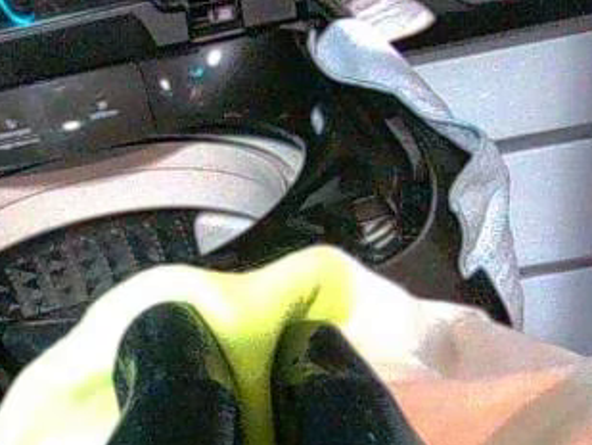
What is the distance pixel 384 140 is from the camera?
0.452m

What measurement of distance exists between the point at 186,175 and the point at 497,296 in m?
0.354

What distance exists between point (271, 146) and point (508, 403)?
57.6 cm

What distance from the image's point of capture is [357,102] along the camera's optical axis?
508 mm

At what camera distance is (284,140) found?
666 mm

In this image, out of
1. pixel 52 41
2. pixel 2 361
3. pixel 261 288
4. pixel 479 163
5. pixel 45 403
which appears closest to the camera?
pixel 261 288

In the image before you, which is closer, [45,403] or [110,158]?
[45,403]

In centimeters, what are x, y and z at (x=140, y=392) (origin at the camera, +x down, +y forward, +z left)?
(1.7, 7.5, 1.6)

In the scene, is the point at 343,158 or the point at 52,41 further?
the point at 52,41

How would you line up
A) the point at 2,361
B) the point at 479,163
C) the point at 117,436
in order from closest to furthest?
1. the point at 117,436
2. the point at 2,361
3. the point at 479,163

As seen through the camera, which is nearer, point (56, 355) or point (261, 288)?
point (261, 288)

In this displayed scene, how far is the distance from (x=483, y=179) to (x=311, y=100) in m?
0.280

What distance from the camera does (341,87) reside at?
53.8cm

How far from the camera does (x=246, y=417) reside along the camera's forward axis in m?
0.082

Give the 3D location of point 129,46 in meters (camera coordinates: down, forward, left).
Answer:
(-0.143, 0.630, 0.137)

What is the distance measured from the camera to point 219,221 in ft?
2.332

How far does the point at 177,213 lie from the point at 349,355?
2.090 ft

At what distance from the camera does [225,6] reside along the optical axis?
2.057ft

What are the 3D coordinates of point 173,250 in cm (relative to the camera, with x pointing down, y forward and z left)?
(2.5, 71.5, 11.6)

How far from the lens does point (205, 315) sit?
0.308ft

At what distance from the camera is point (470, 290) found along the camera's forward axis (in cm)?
40.0

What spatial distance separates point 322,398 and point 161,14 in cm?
58.8
